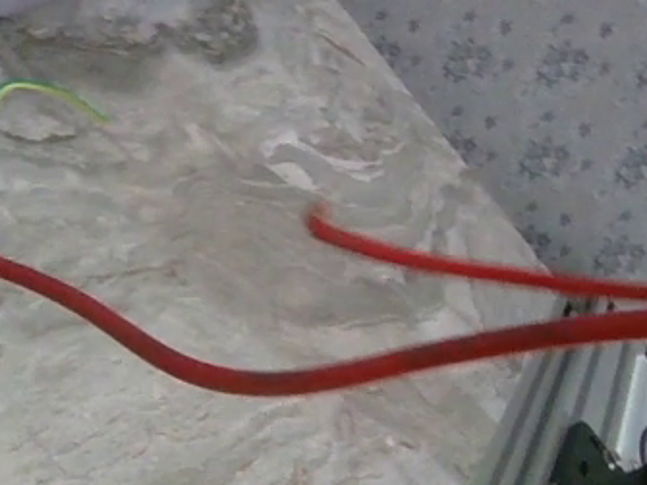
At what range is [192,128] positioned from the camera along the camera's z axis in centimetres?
42.3

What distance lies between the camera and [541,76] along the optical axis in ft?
2.223

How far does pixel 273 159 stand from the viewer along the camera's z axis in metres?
0.461

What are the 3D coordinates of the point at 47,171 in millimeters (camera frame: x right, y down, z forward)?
(-121, -31, 339)

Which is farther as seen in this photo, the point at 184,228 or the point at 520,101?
the point at 520,101

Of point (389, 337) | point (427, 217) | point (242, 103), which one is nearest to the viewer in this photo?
point (389, 337)

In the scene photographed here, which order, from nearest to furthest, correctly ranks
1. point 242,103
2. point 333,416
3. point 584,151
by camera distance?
point 333,416 → point 242,103 → point 584,151

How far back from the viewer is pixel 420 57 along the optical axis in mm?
722

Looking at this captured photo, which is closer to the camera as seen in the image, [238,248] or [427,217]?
[238,248]

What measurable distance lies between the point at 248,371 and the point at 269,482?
50mm

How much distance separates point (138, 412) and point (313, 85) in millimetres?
309

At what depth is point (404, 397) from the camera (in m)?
0.421

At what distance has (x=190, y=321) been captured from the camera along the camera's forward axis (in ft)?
1.137

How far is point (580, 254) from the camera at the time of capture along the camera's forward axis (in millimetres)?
716

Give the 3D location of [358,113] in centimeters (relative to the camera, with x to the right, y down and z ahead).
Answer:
(2.6, -9.6, 57.0)

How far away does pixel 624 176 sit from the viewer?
0.674 metres

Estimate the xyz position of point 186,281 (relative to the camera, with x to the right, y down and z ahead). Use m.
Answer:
(-0.064, 0.018, 0.358)

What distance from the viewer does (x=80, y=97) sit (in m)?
0.378

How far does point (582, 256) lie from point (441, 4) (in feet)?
0.886

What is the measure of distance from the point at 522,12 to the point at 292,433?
0.470m

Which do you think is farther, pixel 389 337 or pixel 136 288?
pixel 389 337

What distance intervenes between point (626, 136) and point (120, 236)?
0.487m

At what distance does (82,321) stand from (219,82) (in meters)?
0.207
